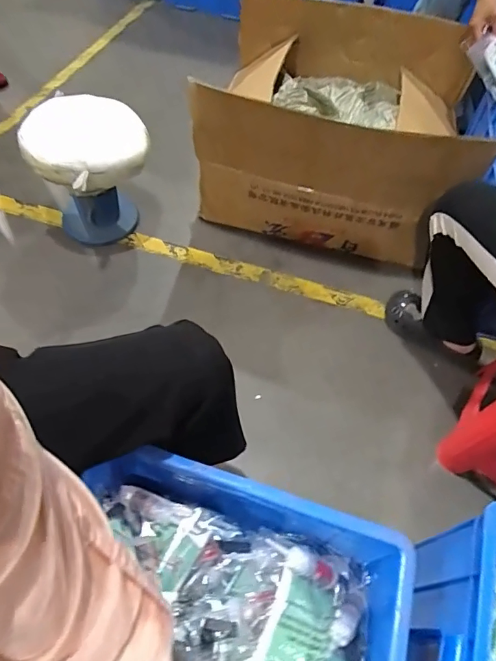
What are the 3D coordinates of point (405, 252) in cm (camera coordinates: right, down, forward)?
(42.2, -20.9, 120.5)

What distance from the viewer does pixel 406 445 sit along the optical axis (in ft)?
3.204

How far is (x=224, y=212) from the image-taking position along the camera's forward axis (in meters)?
1.262

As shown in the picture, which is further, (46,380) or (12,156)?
(12,156)

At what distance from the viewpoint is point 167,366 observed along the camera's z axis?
51.7cm

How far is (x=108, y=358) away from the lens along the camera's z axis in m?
0.530

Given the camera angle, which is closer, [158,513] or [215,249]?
[158,513]

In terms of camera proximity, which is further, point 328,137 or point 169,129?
point 169,129

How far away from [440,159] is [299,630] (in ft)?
2.925

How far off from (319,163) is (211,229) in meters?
0.412

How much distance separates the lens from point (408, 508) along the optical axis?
96.8cm

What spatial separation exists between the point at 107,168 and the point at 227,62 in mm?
1448

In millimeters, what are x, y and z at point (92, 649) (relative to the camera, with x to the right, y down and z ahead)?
(-101, 206, 292)

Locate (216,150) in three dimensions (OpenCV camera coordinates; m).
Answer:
(-0.079, -0.447, 1.107)

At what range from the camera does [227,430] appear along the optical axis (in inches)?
25.55

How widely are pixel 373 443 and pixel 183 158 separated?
0.868 metres

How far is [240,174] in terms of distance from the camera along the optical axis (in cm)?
113.9

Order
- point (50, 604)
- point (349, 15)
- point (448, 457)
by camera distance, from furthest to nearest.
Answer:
point (349, 15)
point (448, 457)
point (50, 604)

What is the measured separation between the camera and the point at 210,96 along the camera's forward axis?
950 millimetres

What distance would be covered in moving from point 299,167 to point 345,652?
934 millimetres

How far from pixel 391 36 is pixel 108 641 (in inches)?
59.21

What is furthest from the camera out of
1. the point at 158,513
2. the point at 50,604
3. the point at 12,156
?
the point at 12,156

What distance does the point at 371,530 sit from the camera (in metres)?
0.536
